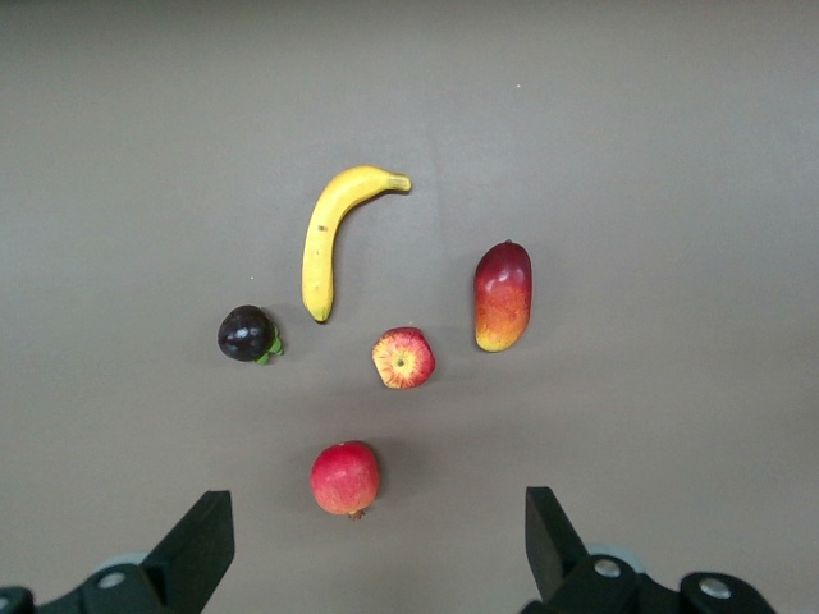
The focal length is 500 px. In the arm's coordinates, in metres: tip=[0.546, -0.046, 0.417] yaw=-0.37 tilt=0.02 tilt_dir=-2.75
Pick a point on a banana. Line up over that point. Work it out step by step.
Banana: pixel (356, 184)
Spot straight below the gripper: (408, 337)
Gap right in the picture ≈ -0.053 m
Gap up in the picture ≈ 0.163 m
Picture right, in the arm's axes = (cos(yaw), sin(yaw)) = (cos(-0.37), sin(-0.37)) = (0.932, -0.362)
Picture up, in the arm's axes = (-sin(yaw), cos(yaw)) = (0.362, 0.932)
Move = gap right × picture right + gap up × picture up = -0.053 × (0.932, -0.362) + 0.163 × (0.362, 0.932) = (0.010, 0.171) m
Goal = tip + move = (0.546, -0.046) + (0.010, 0.171) = (0.556, 0.125) m
Distance to move = √(0.010² + 0.171²) = 0.171 m
Lined up before moving (within 0.02 m)? 0.171 ≥ 0.02, so no
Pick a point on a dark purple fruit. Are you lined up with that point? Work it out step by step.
Dark purple fruit: pixel (248, 333)
Spot straight below the gripper: (408, 337)
Gap right in the picture ≈ -0.171 m
Gap up in the picture ≈ 0.007 m
Picture right, in the arm's axes = (cos(yaw), sin(yaw)) = (cos(-0.37), sin(-0.37)) = (0.932, -0.362)
Picture up, in the arm's axes = (-sin(yaw), cos(yaw)) = (0.362, 0.932)
Move = gap right × picture right + gap up × picture up = -0.171 × (0.932, -0.362) + 0.007 × (0.362, 0.932) = (-0.157, 0.068) m
Goal = tip + move = (0.546, -0.046) + (-0.157, 0.068) = (0.389, 0.022) m
Distance to move = √((-0.157)² + 0.068²) = 0.171 m
Lined up (within 0.02 m)? 0.171 ≥ 0.02, so no
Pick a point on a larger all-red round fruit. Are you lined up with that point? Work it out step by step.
Larger all-red round fruit: pixel (346, 470)
Spot straight below the gripper: (408, 337)
Gap right in the picture ≈ -0.071 m
Gap up in the picture ≈ -0.144 m
Picture right, in the arm's axes = (cos(yaw), sin(yaw)) = (cos(-0.37), sin(-0.37)) = (0.932, -0.362)
Picture up, in the arm's axes = (-sin(yaw), cos(yaw)) = (0.362, 0.932)
Move = gap right × picture right + gap up × picture up = -0.071 × (0.932, -0.362) + (-0.144) × (0.362, 0.932) = (-0.118, -0.109) m
Goal = tip + move = (0.546, -0.046) + (-0.118, -0.109) = (0.428, -0.155) m
Distance to move = √((-0.118)² + (-0.109)²) = 0.161 m
Lined up (within 0.02 m)? 0.161 ≥ 0.02, so no
